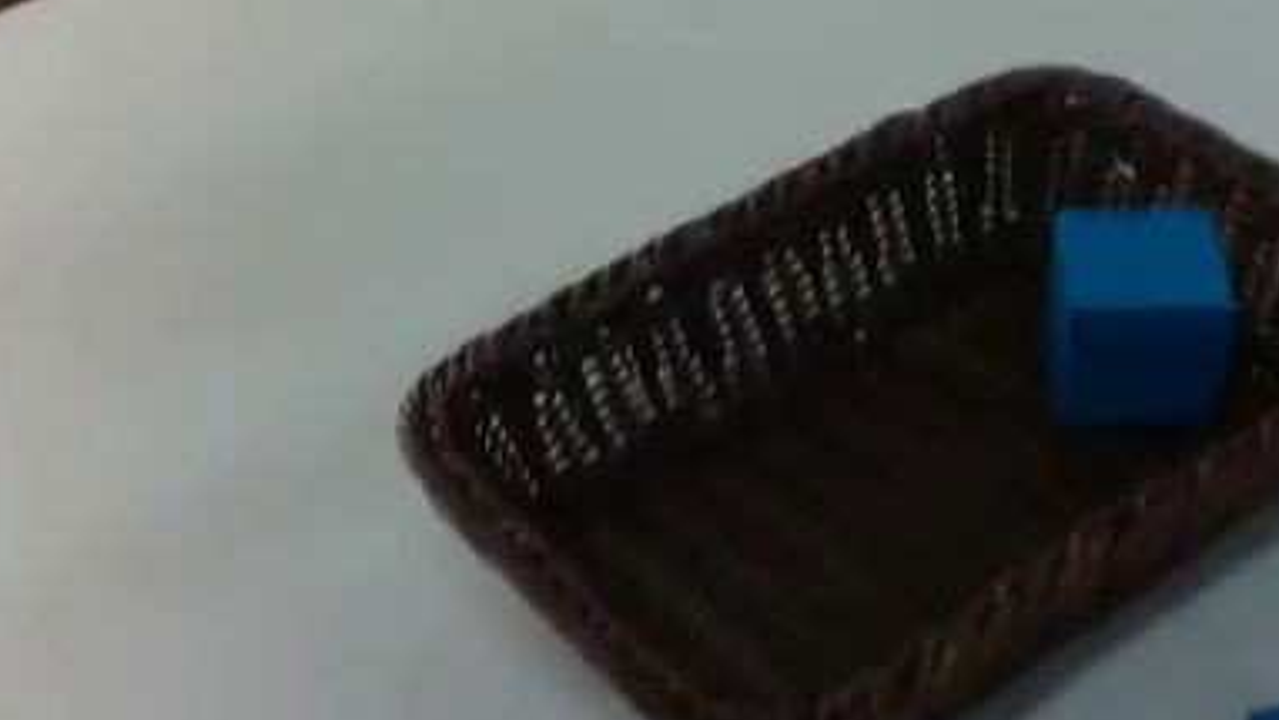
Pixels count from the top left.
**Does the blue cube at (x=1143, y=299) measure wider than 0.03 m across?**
Yep.

